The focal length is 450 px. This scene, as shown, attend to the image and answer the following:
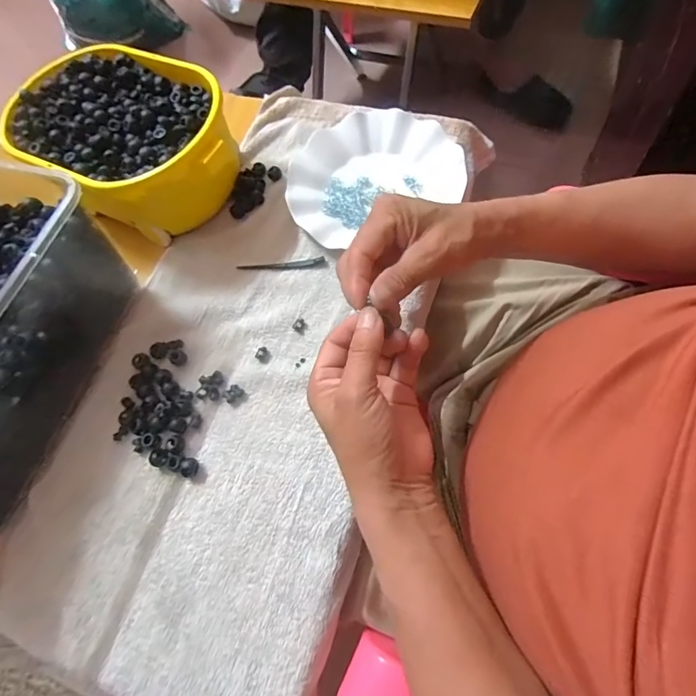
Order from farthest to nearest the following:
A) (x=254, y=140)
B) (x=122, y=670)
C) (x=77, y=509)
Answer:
(x=254, y=140), (x=77, y=509), (x=122, y=670)

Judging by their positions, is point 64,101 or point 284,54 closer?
point 64,101

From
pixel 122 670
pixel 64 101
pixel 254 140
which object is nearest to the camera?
pixel 122 670

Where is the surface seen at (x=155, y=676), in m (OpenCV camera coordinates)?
(-0.139, 0.237, 0.343)

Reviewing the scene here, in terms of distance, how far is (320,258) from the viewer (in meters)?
0.453

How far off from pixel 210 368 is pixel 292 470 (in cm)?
12.5

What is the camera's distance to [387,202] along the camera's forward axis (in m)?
0.316

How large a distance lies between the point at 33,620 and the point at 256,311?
30.3cm

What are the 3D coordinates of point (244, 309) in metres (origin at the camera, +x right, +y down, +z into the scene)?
(-0.102, -0.039, 0.446)

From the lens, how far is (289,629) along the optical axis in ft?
1.119

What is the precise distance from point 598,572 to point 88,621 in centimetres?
36.6

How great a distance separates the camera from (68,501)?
15.75 inches

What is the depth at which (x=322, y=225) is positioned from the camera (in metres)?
0.457

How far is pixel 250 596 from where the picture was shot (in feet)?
1.154

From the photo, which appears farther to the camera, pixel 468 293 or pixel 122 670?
pixel 468 293

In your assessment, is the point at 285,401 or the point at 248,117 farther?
the point at 248,117

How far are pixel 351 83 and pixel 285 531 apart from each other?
1318 mm

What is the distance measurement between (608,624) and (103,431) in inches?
15.89

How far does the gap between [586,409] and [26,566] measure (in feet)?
1.455

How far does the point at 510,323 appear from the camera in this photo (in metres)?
0.449

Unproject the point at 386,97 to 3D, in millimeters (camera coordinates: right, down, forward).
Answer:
(114, -747, 1296)

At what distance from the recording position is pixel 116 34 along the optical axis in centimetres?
137.7

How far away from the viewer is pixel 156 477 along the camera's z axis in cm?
39.8
